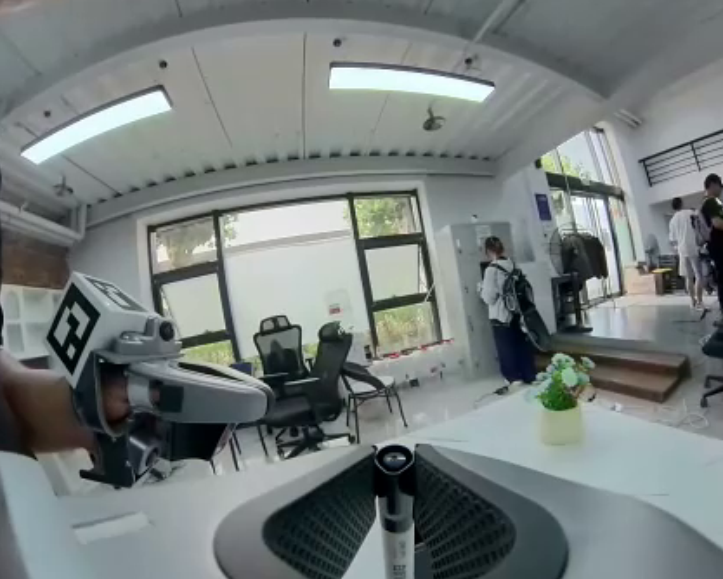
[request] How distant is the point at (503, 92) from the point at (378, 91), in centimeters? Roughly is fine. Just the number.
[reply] 119
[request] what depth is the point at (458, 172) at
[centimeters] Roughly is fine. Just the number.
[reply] 328
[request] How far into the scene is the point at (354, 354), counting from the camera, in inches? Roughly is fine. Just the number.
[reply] 107
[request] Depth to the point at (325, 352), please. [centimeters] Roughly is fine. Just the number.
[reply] 223
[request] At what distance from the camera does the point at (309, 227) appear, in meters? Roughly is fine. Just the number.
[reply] 3.31
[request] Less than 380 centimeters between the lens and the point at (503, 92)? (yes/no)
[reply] Yes
